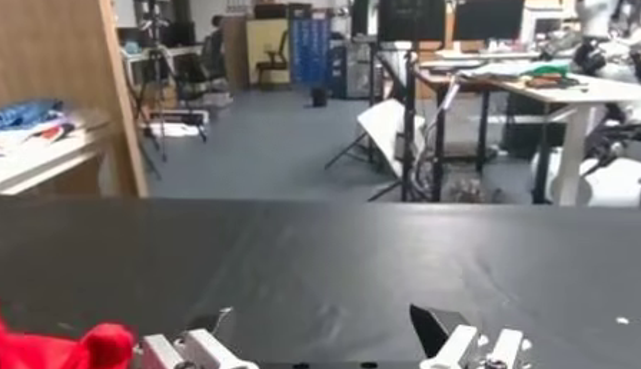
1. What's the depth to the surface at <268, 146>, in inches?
162.4 in.
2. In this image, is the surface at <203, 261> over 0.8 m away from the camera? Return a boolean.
False
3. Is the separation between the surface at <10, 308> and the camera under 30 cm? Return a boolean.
False
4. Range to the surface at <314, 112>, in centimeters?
Roughly 549.8 cm from the viewpoint.
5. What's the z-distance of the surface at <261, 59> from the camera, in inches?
About 273.3 in.
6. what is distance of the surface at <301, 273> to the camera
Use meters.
Approximately 0.465 m.
